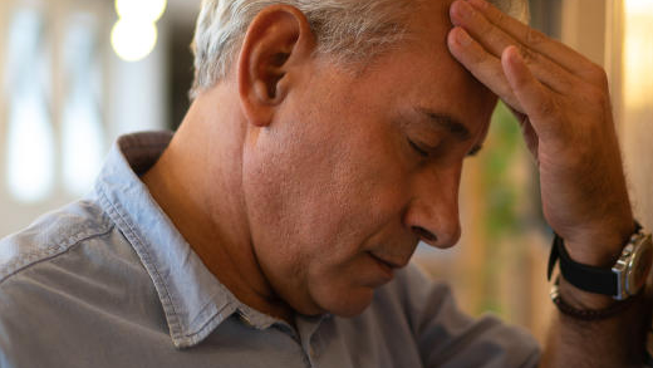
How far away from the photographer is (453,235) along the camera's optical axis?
118 centimetres

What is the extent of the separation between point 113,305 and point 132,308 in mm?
25

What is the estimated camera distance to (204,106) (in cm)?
130

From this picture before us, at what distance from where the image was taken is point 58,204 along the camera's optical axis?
40.0ft

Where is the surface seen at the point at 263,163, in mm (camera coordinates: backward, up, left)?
(-1198, 26, 80)

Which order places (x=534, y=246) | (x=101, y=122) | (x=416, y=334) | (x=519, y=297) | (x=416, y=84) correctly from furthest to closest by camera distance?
(x=101, y=122), (x=519, y=297), (x=534, y=246), (x=416, y=334), (x=416, y=84)

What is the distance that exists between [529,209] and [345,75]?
319 cm

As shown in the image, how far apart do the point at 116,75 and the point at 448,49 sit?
14.3m

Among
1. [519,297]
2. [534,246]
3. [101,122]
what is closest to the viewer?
[534,246]

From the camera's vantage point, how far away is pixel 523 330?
160cm

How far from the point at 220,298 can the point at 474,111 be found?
39 centimetres

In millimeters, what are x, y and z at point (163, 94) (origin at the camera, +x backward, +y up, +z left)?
(-16475, 1545, 2804)

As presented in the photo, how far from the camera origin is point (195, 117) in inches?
51.5

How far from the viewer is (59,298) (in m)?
1.07

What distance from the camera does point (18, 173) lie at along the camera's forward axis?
11.4 meters

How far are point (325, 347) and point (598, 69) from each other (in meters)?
0.52

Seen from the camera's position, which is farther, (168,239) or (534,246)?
(534,246)

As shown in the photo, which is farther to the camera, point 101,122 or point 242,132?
point 101,122

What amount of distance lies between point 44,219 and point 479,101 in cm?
57

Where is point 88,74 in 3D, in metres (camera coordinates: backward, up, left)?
(-13.86, 1.58, 3.43)

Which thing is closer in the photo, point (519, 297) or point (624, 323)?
point (624, 323)

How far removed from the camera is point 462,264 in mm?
9220

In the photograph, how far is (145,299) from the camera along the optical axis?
115cm
